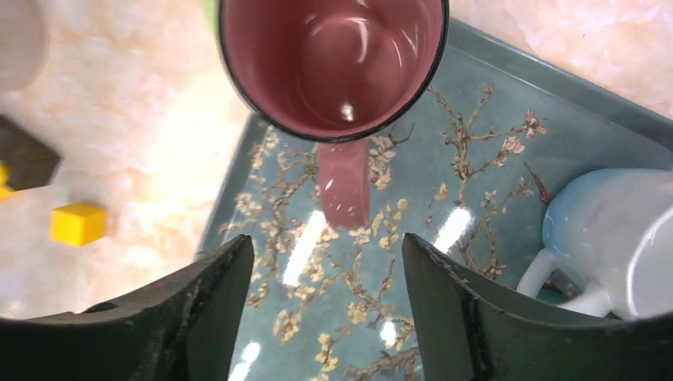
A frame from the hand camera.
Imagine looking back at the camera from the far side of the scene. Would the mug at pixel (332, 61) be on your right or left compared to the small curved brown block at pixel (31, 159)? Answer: Left.
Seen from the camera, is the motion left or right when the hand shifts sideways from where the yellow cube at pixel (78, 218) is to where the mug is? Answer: Right.
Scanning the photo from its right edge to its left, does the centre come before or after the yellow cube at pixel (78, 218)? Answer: Before.
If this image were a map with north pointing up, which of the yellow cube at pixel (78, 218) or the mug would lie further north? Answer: The mug.
